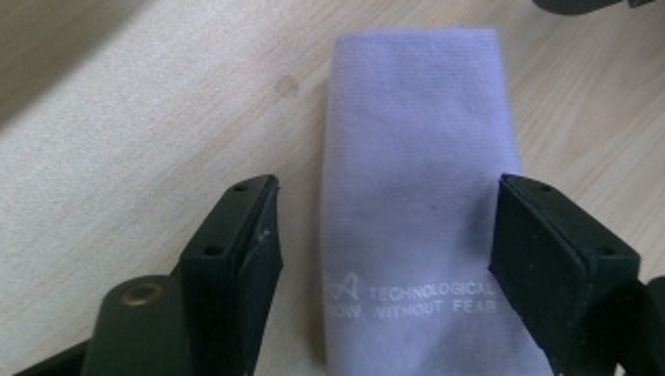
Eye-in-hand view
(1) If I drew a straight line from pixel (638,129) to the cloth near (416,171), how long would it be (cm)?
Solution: Around 12 cm.
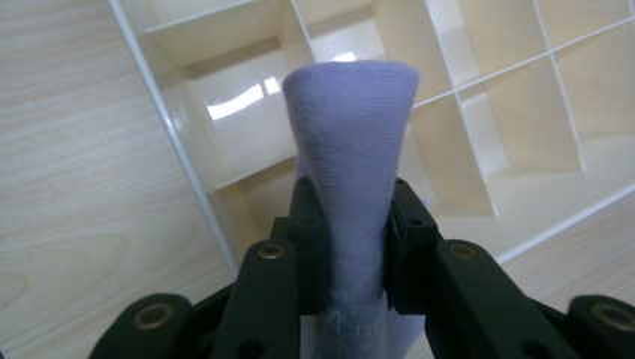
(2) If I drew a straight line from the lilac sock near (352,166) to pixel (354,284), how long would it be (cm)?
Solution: Around 3 cm.
